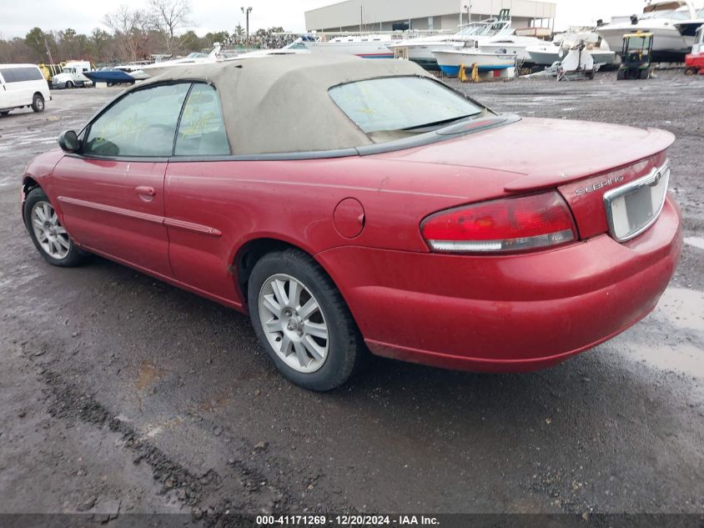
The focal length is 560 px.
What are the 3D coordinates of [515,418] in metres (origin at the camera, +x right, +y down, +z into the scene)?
(0.76, 0.72, 2.58)

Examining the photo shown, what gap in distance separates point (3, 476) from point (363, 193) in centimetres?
195

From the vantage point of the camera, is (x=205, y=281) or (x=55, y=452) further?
(x=205, y=281)

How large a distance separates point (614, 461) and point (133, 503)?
1.94 meters

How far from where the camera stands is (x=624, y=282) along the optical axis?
220 cm

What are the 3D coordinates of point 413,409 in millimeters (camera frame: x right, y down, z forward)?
(295, 700, 2676)

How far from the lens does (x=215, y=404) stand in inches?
110

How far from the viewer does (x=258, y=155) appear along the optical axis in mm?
2820

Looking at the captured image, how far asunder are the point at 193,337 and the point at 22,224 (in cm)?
411

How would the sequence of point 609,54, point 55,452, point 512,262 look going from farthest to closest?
1. point 609,54
2. point 55,452
3. point 512,262

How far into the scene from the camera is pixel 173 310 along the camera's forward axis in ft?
12.8

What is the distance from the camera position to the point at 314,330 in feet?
8.95

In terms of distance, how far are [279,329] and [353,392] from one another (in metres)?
0.50

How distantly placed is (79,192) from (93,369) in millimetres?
1471

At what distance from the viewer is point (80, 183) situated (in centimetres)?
397

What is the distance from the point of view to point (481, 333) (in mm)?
2135

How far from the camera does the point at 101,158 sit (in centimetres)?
384

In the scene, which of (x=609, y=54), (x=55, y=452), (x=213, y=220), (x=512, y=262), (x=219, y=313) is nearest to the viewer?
(x=512, y=262)

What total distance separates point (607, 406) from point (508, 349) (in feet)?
2.78

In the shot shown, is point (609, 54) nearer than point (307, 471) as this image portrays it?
No

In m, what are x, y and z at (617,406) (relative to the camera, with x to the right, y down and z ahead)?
(1.25, 0.67, 2.61)

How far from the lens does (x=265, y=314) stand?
296 cm

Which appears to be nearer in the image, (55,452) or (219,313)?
(55,452)
